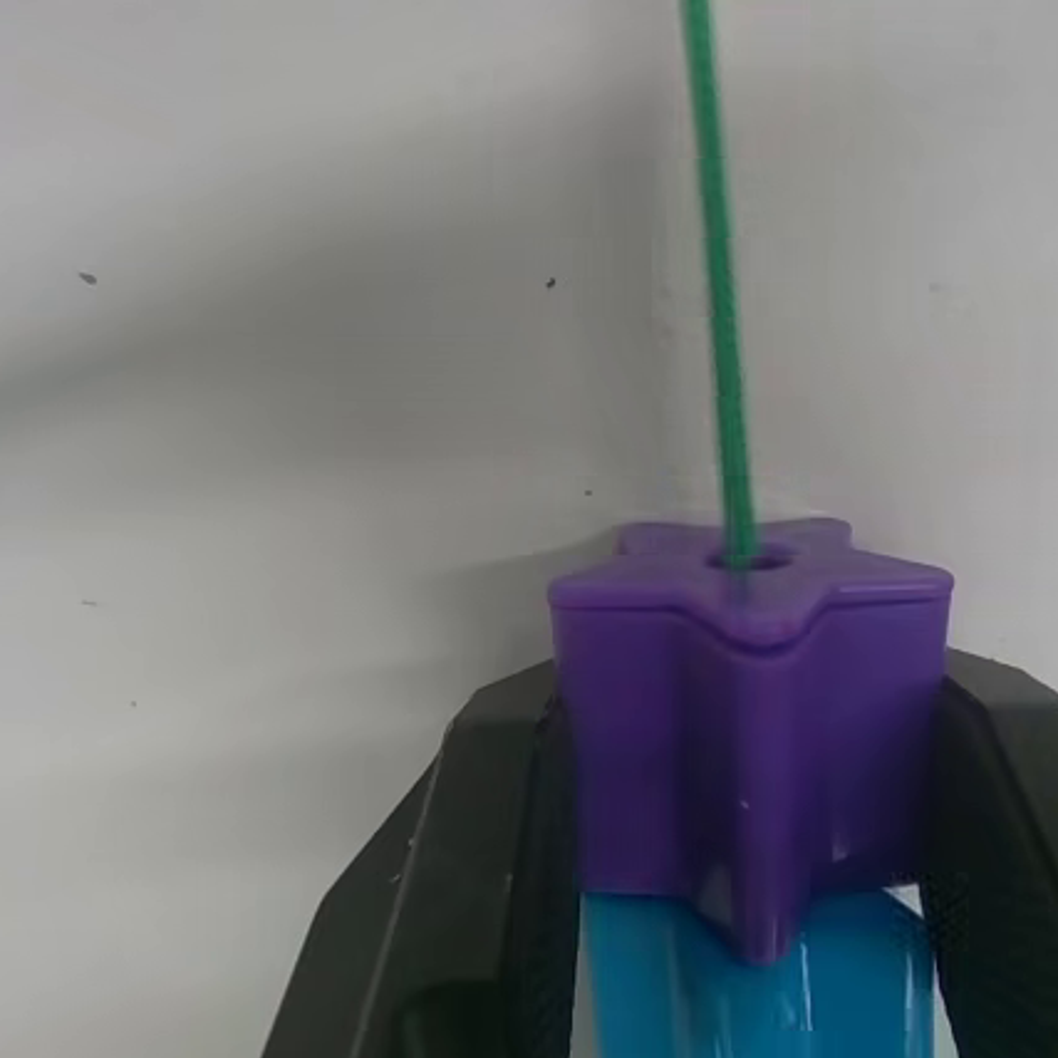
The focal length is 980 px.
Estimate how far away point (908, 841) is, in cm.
8.4
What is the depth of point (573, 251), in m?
0.10
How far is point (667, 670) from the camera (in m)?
0.08
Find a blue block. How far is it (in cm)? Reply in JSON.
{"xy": [761, 1051], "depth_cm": 8.6}
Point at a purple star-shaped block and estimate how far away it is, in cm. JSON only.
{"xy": [751, 744], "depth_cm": 7.4}
